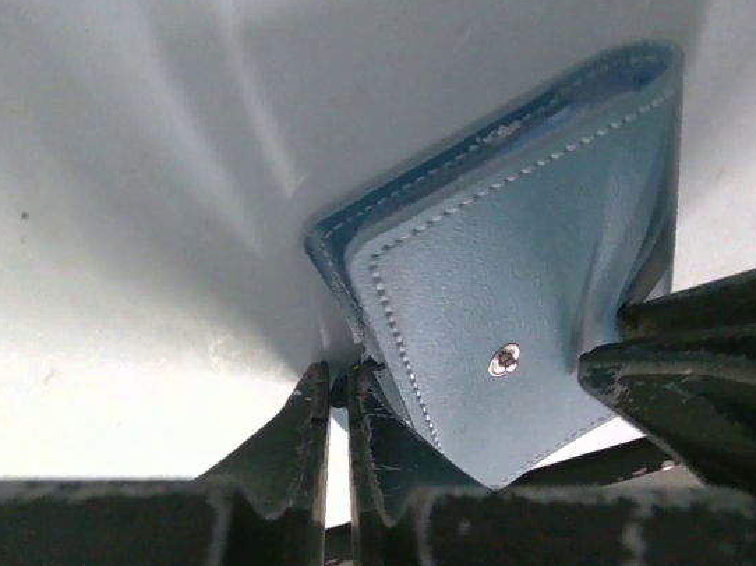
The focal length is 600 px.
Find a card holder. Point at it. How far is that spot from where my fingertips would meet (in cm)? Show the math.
Where the fingertips would meet: at (339, 383), depth ~ 14.9 cm
Card holder: at (483, 259), depth ~ 11.6 cm
Ahead = object depth - fingertip depth = 11.6 - 14.9 = -3.3 cm
Right of the fingertips ~ 2.8 cm
Down from the fingertips ~ -2.8 cm
Distance = sqrt(ahead**2 + right**2 + down**2) = sqrt((-3.3)**2 + 2.8**2 + (-2.8)**2) = 5.2 cm
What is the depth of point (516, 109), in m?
0.119
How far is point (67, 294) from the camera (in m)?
0.119
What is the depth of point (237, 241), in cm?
12.2
